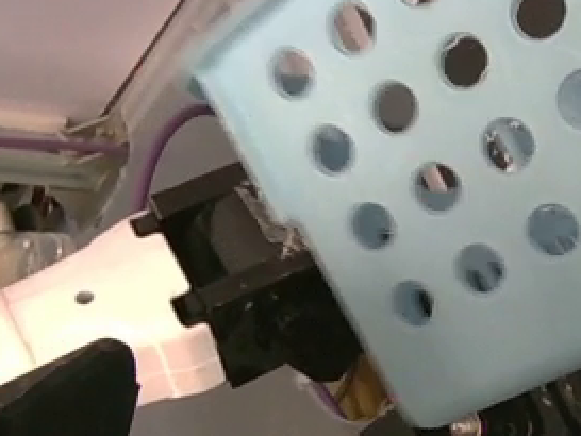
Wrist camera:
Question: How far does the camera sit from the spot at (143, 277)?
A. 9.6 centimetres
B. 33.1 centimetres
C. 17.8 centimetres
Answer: B

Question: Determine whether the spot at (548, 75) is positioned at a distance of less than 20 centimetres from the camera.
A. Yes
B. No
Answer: A

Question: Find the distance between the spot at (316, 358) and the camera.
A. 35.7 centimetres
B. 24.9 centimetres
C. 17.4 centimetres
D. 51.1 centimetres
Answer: A

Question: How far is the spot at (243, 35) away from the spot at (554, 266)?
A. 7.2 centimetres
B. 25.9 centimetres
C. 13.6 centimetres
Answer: A

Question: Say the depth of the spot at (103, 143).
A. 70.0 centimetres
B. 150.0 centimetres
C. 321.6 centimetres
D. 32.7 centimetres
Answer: A

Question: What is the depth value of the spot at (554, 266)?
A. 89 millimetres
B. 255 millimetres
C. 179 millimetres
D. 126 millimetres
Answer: D

